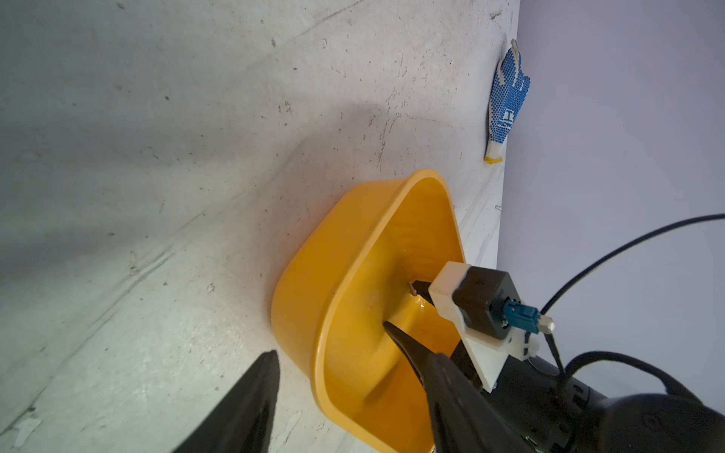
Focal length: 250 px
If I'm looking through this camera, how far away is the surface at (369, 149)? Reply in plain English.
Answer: From the lens, the surface at (369, 149) is about 224 mm away.
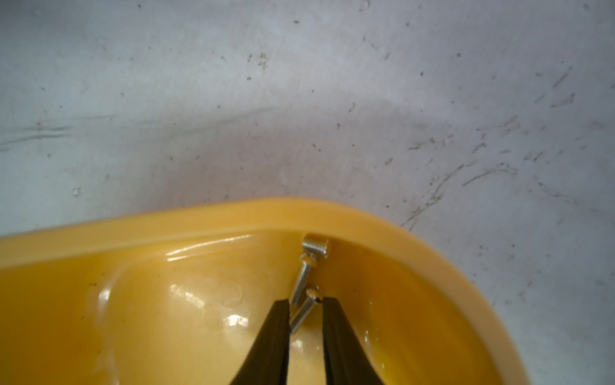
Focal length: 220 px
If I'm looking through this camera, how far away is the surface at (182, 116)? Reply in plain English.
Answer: From the lens, the surface at (182, 116) is about 106 mm away.
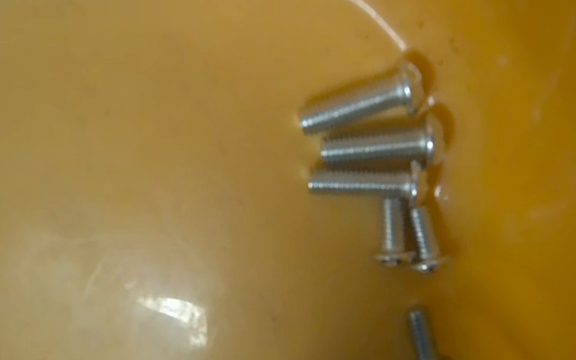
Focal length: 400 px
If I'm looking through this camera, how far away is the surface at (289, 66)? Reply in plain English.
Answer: From the lens, the surface at (289, 66) is about 81 mm away.
